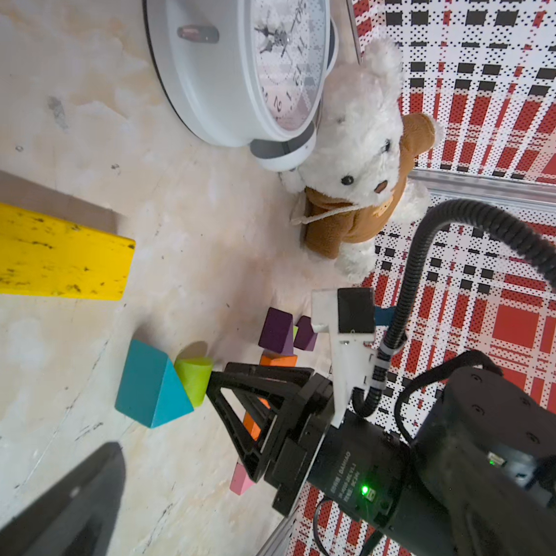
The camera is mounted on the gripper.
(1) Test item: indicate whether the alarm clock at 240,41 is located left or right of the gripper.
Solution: left
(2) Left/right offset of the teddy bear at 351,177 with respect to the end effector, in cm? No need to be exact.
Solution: right: 6 centimeters
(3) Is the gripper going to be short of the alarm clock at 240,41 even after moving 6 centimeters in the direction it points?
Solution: yep
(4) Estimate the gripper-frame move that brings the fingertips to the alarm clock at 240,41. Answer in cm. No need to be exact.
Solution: left: 2 centimeters, up: 11 centimeters, forward: 11 centimeters
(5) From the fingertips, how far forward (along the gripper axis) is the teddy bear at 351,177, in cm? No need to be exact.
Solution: 24 centimeters
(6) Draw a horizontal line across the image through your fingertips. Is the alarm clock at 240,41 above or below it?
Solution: above
